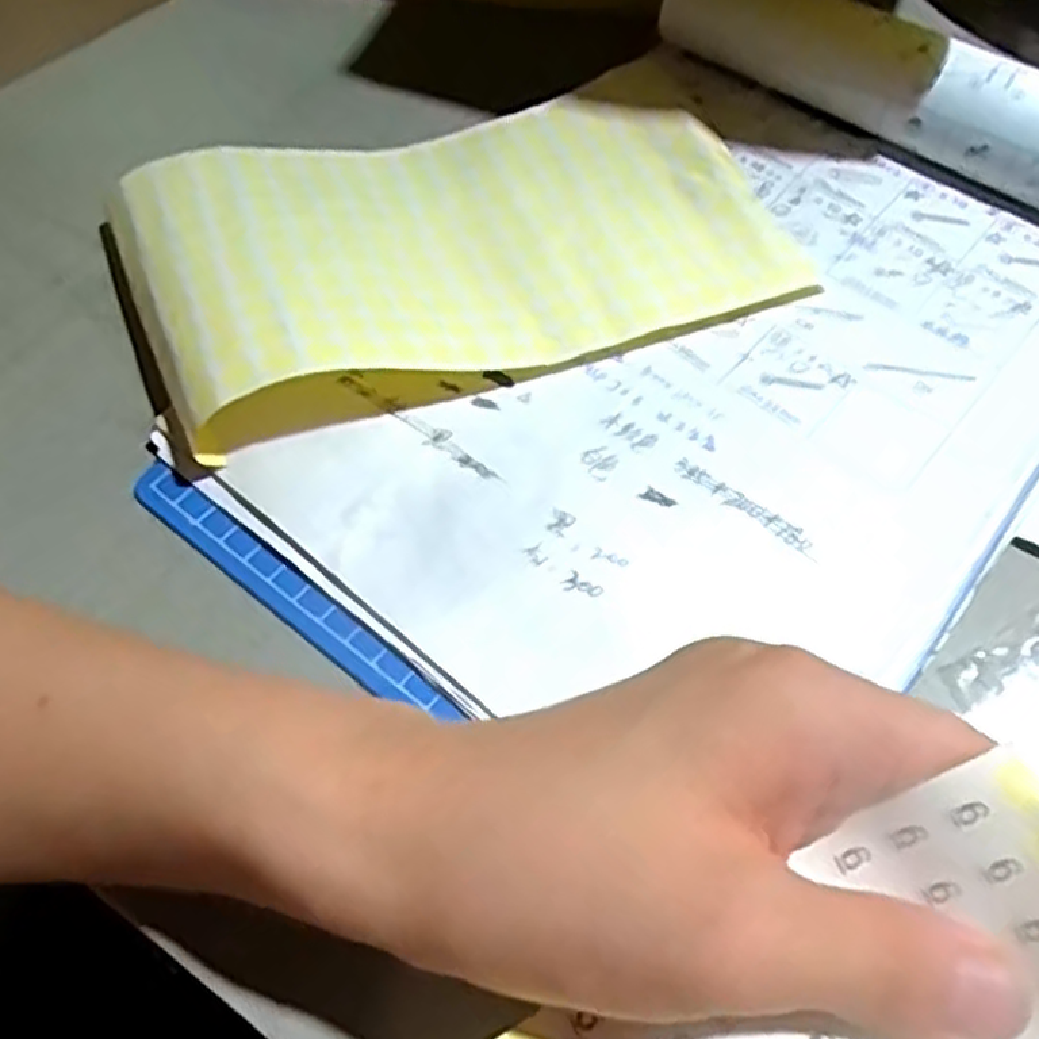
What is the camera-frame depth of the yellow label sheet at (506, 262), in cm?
30.5
